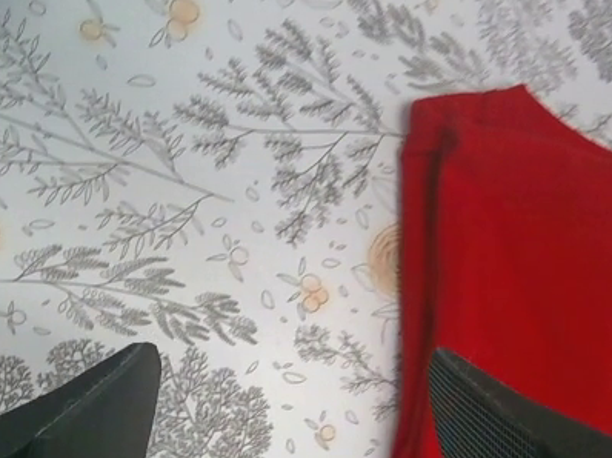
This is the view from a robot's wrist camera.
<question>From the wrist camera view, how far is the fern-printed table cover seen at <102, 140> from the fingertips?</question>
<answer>Roughly 0.158 m.</answer>
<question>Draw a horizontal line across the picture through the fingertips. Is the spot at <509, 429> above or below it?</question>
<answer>Below.</answer>
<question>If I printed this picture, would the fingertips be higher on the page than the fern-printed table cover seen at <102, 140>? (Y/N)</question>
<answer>N.</answer>
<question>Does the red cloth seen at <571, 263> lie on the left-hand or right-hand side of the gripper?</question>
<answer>Right.</answer>
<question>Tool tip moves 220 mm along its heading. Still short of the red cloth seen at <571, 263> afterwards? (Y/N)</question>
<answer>N.</answer>
